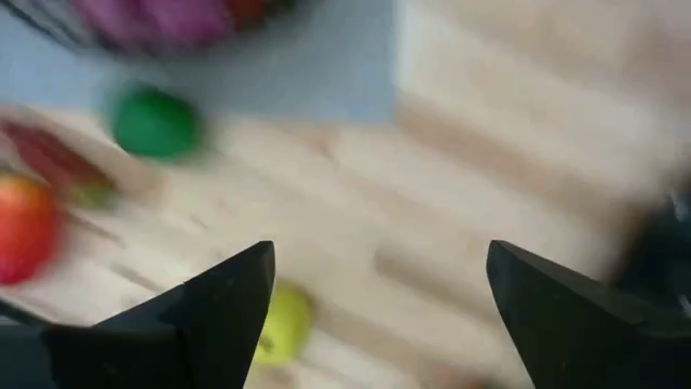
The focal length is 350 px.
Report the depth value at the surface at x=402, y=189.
about 32.9 centimetres
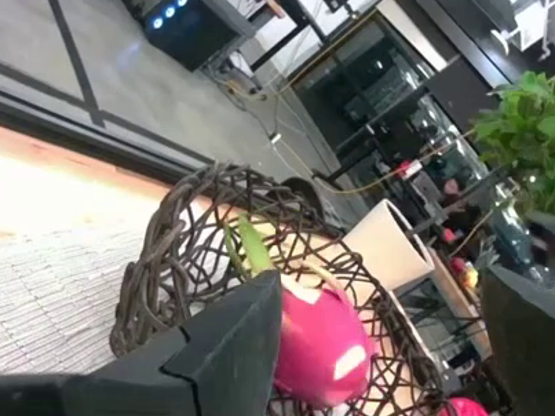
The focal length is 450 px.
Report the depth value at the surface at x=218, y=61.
about 359.2 centimetres
